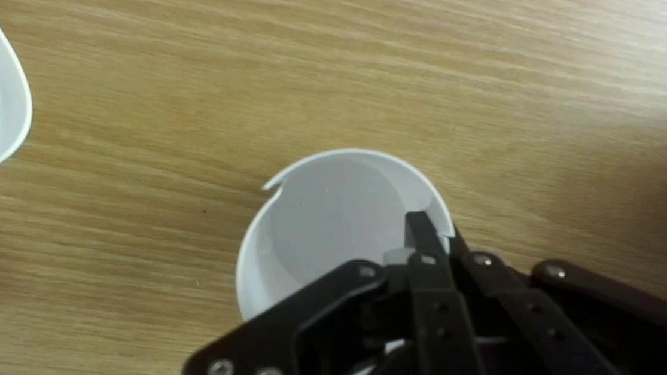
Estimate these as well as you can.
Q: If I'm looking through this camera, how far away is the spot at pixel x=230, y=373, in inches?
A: 3.4
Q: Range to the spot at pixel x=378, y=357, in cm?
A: 12.1
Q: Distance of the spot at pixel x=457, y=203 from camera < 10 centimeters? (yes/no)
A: no
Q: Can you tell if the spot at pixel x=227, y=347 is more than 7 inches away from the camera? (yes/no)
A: no
